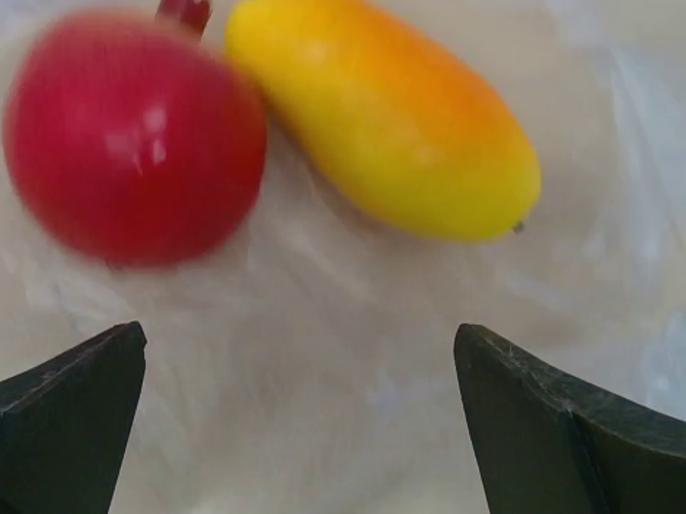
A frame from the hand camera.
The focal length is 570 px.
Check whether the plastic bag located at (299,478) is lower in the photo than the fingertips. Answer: yes
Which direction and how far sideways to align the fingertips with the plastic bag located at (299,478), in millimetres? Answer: right: 1
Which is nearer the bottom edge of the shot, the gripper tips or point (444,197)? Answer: the gripper tips
